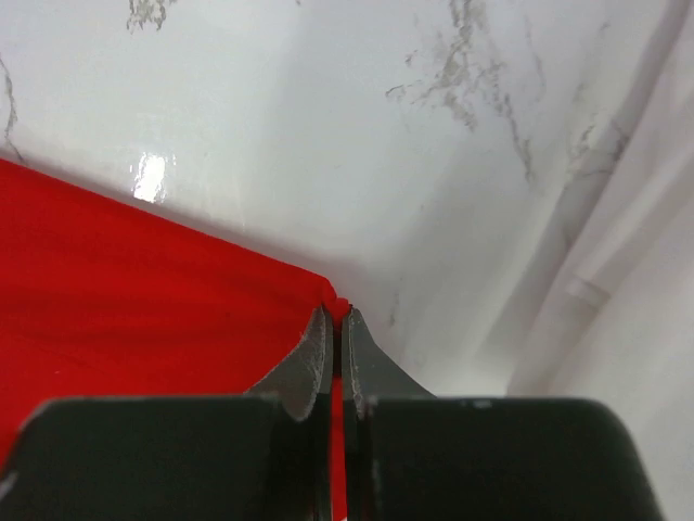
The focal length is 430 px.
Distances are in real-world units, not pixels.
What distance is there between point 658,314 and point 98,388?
0.19 meters

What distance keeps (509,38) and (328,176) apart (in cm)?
7.6

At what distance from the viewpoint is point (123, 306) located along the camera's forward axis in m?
0.15

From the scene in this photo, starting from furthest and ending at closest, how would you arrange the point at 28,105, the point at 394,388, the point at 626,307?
the point at 28,105 > the point at 626,307 > the point at 394,388

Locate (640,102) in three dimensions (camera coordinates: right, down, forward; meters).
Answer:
(0.102, -0.055, 0.145)

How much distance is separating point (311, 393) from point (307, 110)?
10.2cm

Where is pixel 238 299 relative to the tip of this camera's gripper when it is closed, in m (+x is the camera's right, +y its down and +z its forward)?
(-0.037, -0.007, 0.005)

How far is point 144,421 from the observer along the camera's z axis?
33 millimetres

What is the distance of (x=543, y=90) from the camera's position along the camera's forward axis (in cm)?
14.4

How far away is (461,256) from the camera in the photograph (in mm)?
158

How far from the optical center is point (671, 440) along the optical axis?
0.12m

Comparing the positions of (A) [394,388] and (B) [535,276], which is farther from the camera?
(B) [535,276]

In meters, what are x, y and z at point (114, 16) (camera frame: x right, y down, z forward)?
(-0.076, -0.080, 0.138)

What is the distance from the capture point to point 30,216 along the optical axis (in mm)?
148

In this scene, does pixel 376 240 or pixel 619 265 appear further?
pixel 376 240

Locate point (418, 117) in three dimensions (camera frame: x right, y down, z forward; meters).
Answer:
(0.025, -0.050, 0.146)

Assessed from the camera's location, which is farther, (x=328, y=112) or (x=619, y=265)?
(x=328, y=112)

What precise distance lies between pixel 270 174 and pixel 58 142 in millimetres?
75

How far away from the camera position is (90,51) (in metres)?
0.14

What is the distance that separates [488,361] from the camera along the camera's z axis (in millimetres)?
168

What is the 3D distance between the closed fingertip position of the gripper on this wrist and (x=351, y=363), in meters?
0.05

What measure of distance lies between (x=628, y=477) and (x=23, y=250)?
0.18 metres

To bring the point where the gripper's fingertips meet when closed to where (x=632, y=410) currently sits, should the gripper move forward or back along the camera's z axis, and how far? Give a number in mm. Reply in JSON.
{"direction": "back", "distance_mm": 33}

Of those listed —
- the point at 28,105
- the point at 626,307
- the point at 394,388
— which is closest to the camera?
the point at 394,388

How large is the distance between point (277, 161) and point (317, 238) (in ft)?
0.10

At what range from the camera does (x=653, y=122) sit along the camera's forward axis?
13.2 cm

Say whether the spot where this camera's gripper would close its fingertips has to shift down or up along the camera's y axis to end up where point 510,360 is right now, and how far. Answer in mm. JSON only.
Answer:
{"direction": "down", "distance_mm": 19}
